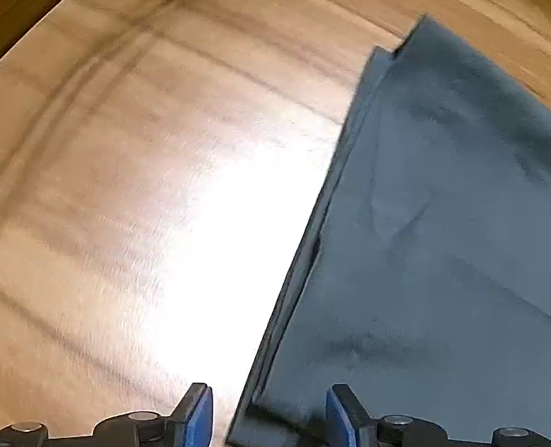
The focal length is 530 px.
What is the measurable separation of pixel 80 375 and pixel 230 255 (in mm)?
73

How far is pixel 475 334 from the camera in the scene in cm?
20.4

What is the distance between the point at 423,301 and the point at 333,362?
4.6 cm

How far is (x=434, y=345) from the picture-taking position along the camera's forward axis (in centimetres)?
19.7

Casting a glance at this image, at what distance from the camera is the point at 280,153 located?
23.0cm

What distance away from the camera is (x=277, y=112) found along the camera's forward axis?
0.240 metres

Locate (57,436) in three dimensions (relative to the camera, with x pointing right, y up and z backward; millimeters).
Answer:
(-75, -72, -161)

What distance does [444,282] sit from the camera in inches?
8.35

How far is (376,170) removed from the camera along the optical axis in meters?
0.230

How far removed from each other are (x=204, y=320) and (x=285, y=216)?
0.180 feet

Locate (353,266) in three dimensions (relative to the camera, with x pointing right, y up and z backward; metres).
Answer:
(0.030, -0.017, -0.206)

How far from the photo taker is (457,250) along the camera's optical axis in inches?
8.70

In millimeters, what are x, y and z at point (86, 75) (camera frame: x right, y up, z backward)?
(-87, 69, -227)

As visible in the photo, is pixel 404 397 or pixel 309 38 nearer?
pixel 404 397

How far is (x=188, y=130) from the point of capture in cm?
22.5

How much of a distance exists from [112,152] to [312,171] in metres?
0.086

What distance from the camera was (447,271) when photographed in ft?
0.707

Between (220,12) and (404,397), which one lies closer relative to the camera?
(404,397)

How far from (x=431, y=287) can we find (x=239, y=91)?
0.122m
